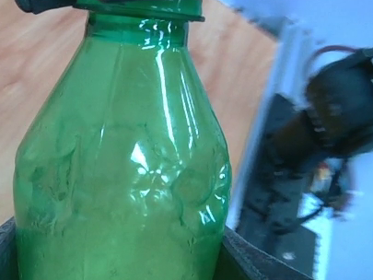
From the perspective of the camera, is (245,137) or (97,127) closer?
(97,127)

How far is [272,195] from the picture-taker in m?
0.46

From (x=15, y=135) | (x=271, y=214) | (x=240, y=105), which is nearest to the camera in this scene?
(x=15, y=135)

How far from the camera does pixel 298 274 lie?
9.6 cm

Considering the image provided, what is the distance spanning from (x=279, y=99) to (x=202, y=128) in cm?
48.3

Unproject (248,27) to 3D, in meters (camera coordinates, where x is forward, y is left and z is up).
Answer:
(0.644, -0.090, 0.170)

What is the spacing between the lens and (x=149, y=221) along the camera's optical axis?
9.3 centimetres

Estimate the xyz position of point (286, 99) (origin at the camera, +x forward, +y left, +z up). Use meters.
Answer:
(0.577, -0.134, 0.053)

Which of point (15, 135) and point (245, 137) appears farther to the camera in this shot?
point (245, 137)

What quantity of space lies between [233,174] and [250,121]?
0.10 metres

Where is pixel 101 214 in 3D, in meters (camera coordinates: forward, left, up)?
(0.091, 0.020, -0.017)

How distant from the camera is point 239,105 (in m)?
0.53

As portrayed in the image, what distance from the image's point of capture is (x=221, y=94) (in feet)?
1.72

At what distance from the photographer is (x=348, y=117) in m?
0.40

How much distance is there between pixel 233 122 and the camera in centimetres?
50.7

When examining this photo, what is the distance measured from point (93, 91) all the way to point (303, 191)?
0.44m

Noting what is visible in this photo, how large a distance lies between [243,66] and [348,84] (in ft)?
0.64

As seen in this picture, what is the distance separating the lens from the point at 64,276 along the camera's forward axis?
95 mm

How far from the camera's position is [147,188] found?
0.09 m

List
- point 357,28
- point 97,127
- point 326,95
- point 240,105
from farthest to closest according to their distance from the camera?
point 357,28 > point 240,105 > point 326,95 > point 97,127

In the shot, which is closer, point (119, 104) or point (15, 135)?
point (119, 104)

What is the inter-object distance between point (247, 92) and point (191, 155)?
18.35 inches

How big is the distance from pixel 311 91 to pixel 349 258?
202 millimetres
